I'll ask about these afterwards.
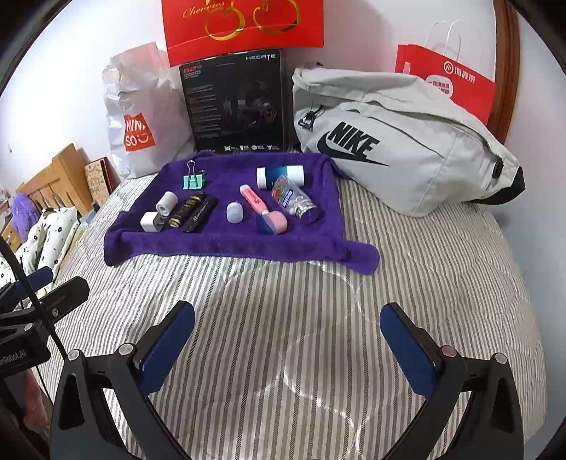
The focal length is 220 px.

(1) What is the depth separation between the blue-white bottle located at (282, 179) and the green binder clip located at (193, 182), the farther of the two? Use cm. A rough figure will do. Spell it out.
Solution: Six centimetres.
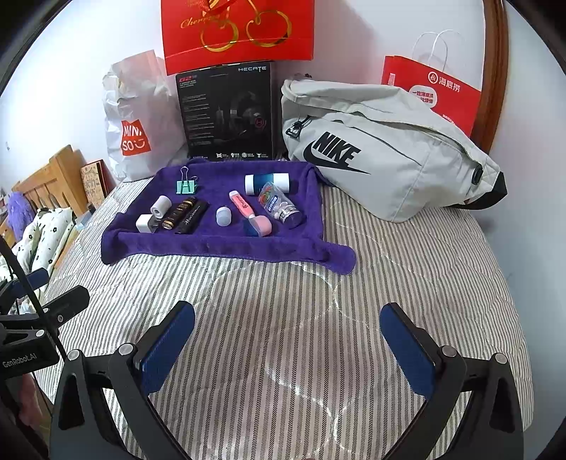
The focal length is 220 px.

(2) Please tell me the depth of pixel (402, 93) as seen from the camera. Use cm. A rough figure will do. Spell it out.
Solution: Twenty-six centimetres.
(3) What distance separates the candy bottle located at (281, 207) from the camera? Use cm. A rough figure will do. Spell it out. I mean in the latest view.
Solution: Thirty-one centimetres.
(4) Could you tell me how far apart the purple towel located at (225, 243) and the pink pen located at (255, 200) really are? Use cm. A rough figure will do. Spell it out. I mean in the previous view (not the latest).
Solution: Ten centimetres.
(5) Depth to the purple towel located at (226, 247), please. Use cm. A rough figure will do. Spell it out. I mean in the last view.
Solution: Twenty-seven centimetres.
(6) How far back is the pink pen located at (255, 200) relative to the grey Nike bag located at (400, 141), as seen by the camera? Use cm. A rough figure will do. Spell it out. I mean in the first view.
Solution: Seven centimetres.
